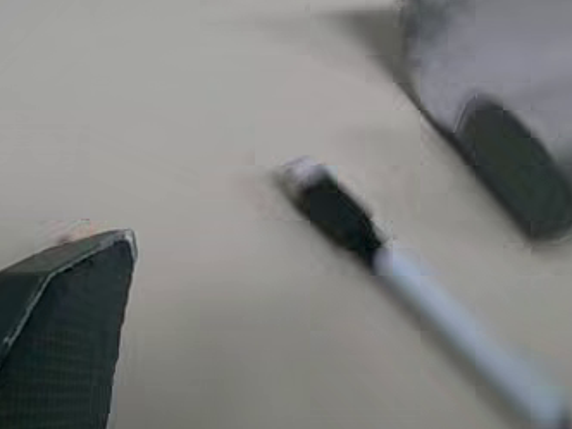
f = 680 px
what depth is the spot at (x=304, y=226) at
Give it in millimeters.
around 216 mm
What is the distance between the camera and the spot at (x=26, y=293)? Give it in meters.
around 0.073 m
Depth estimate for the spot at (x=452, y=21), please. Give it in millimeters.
around 269 mm
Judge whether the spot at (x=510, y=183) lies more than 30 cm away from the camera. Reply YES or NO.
NO
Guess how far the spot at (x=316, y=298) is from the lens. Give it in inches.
around 7.8 in
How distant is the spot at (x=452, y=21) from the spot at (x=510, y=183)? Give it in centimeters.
around 7.6 cm
